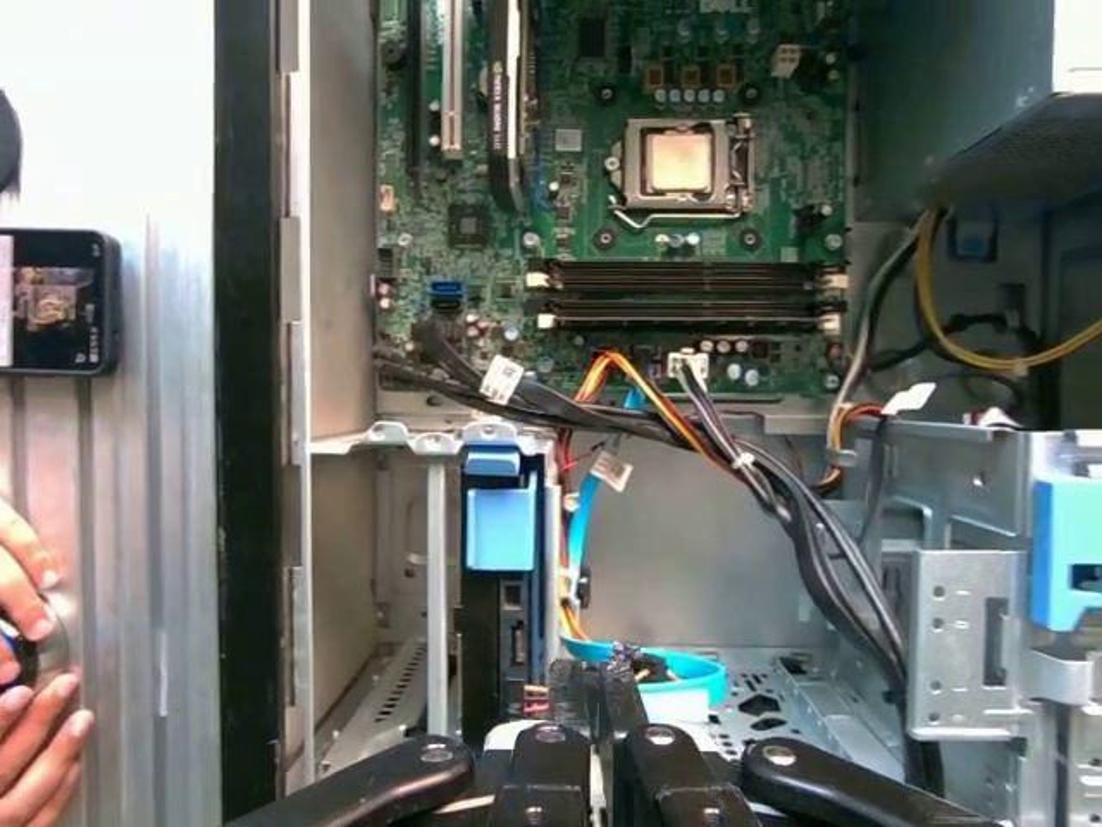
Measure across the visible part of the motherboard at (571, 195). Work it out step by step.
Actual size ≈ 24.0 cm
Opposite edges: (379, 193), (844, 200)
Size in the image = √((844 - 379)² + (200 - 193)²) = 465 px
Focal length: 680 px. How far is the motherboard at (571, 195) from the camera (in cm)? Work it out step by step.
Depth = focal length · actual size / size in the image = 680 · 24.0 / 465 = 35.1 cm
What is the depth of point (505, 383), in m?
0.288
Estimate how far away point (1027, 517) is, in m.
0.212
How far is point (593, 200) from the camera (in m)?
0.353
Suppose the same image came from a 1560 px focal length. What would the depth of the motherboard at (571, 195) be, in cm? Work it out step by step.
Depth = focal length · actual size / size in the image = 1560 · 24.0 / 465 = 80.5 cm
